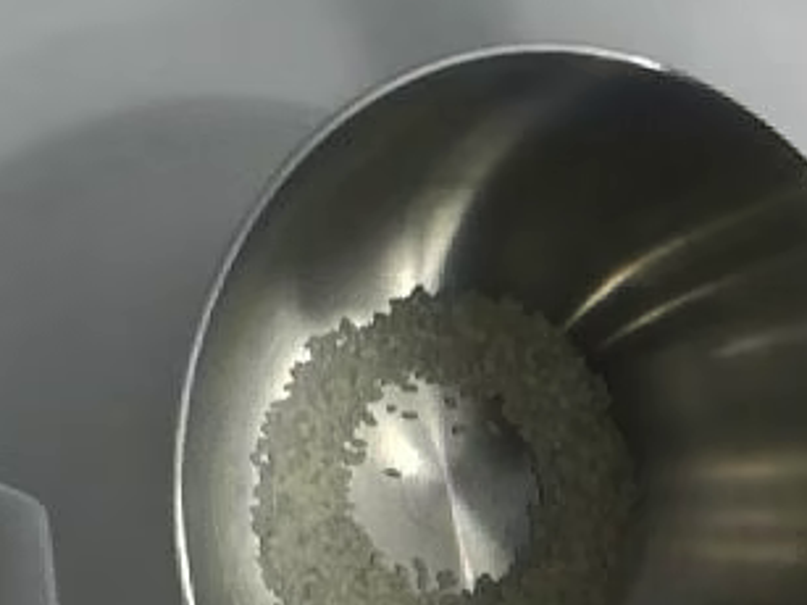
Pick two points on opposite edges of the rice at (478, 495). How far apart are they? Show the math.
Real size ≈ 11.6 cm
Edge pixels: (260, 569), (624, 447)
Apparent size = √((624 - 260)² + (569 - 447)²) = 384 px
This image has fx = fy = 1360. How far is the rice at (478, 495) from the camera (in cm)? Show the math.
Depth = focal length · real size / apparent size = 1360 · 11.6 / 384 = 41.1 cm
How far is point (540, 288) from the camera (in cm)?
40.4
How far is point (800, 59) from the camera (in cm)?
50.0
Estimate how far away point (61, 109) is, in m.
0.371
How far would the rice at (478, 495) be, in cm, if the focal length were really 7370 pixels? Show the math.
Depth = focal length · real size / apparent size = 7370 · 11.6 / 384 = 222.6 cm
